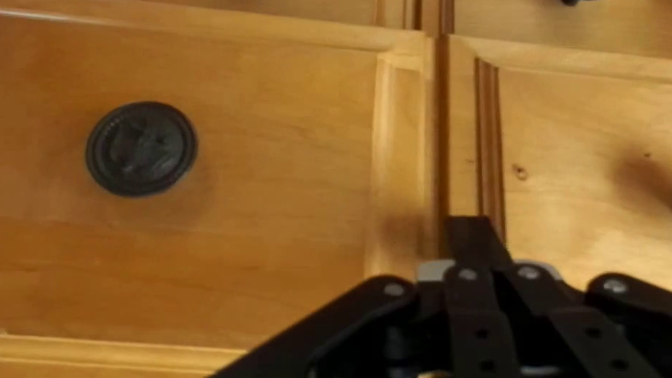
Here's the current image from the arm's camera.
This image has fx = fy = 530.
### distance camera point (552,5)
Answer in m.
~0.300m

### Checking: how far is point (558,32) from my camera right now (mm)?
~292mm

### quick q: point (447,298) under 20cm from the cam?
yes

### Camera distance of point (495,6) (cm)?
~29.9cm

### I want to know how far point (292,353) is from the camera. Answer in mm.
~98mm

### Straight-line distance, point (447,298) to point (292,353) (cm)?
~3.6cm

